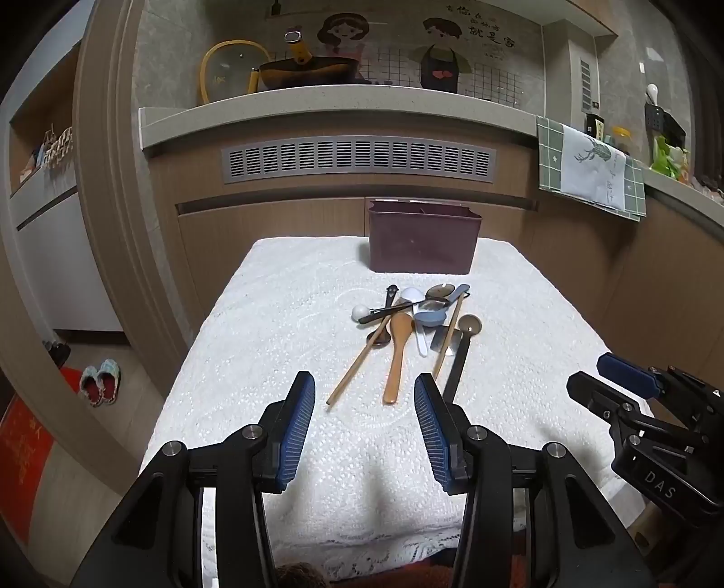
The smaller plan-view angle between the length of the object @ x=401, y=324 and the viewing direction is 7°.
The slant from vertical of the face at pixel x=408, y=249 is 1°.
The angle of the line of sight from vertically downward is 58°.
